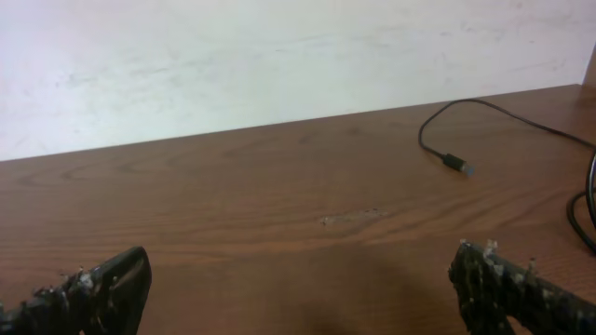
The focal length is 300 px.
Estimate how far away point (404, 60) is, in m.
0.561
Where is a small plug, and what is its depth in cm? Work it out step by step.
Position in the image: (453, 162)
Edge pixels: (443, 156), (472, 171)
Apparent size = √((472 - 443)² + (171 - 156)²) = 33 px
Actual size ≈ 4.2 cm
Distance = focal length · actual size / apparent size = 300 · 4.2 / 33 = 38.2 cm
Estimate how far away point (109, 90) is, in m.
0.574
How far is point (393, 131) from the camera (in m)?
0.526
